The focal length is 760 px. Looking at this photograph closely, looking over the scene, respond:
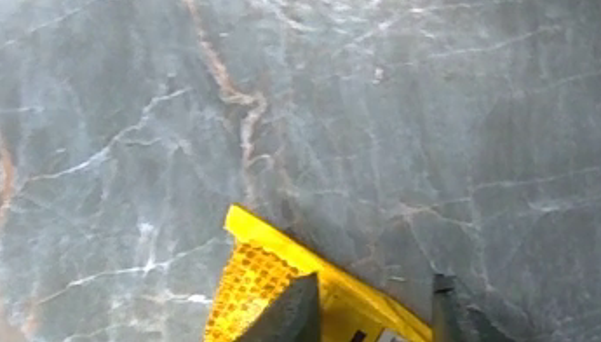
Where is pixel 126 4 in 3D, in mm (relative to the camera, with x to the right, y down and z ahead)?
(-40, -39, 185)

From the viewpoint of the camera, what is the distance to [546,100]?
156 mm

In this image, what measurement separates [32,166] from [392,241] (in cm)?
9.1

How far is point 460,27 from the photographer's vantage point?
16.2 centimetres

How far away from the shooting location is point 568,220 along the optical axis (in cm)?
15.4

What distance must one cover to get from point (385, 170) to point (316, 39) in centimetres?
3.3

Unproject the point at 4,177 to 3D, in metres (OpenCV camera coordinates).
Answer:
(-0.072, 0.002, 0.195)

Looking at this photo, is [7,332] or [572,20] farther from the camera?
[7,332]

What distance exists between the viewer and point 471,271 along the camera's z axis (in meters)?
0.16

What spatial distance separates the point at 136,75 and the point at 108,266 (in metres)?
0.05

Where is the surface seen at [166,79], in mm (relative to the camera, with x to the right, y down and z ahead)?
(-31, -21, 182)

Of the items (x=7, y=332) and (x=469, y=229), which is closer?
(x=469, y=229)

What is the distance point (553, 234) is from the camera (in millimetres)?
155

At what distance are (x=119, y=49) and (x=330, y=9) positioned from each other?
5.2 centimetres

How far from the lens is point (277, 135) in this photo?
174mm

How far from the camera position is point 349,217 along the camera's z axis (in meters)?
0.17

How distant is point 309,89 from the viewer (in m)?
0.17

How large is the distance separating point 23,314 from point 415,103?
0.361 feet

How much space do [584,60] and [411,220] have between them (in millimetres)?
50

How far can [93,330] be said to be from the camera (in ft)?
0.61
